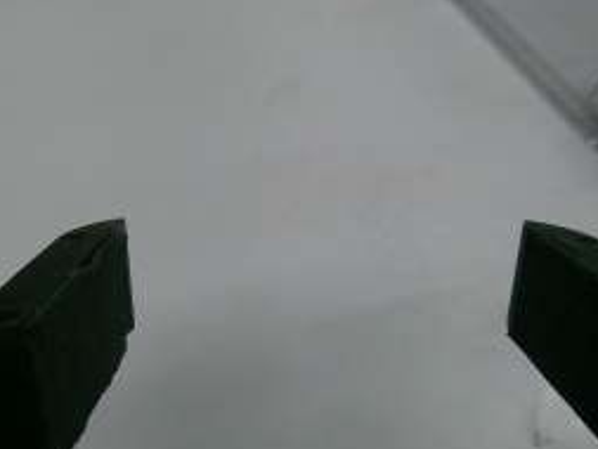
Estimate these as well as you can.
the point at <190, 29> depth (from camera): 31 centimetres
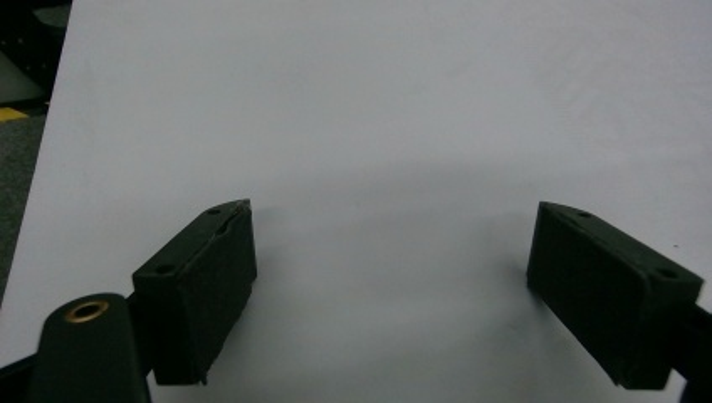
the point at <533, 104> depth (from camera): 13 centimetres
